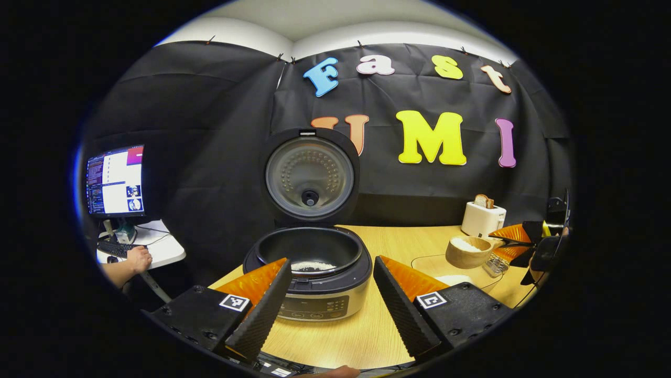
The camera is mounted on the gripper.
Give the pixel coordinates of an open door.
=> I can't find the open door in this picture.
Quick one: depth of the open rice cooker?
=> 13.2 inches
